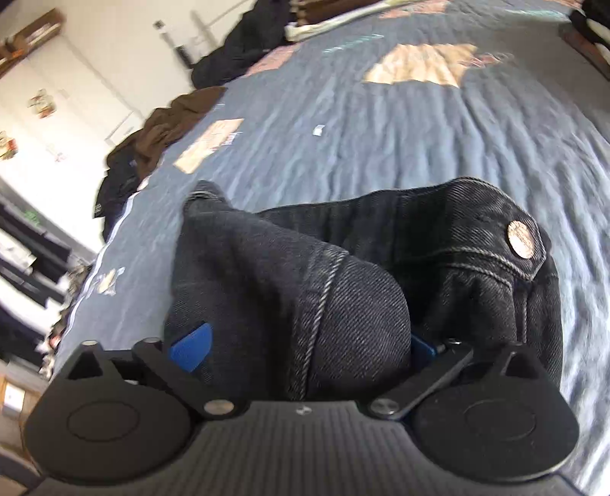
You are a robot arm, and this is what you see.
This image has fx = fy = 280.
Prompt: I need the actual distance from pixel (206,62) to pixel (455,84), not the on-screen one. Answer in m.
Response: 1.153

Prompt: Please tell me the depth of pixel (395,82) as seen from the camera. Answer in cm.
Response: 36.9

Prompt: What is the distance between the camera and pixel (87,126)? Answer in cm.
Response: 150.1

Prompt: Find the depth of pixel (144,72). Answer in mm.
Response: 1516

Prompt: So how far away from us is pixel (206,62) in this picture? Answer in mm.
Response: 1008

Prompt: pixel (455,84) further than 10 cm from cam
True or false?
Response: True

